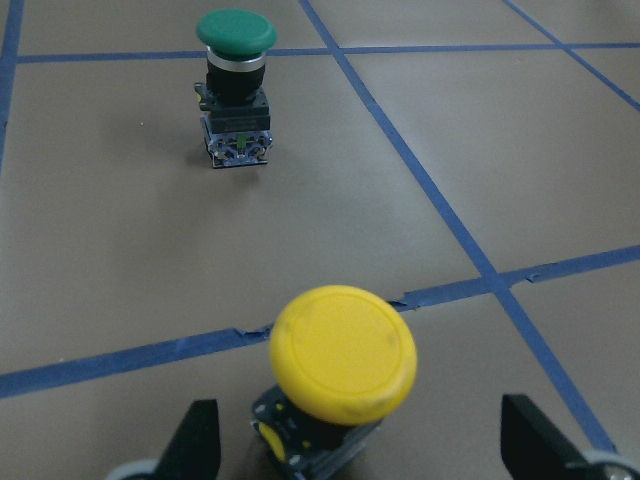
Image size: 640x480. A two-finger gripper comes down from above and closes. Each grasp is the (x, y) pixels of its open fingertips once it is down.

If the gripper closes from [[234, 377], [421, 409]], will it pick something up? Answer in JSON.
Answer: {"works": true}

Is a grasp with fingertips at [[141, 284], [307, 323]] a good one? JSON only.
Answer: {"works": false, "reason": "finger_hits_object"}

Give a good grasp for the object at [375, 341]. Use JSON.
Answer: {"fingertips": [[236, 355], [425, 429]]}

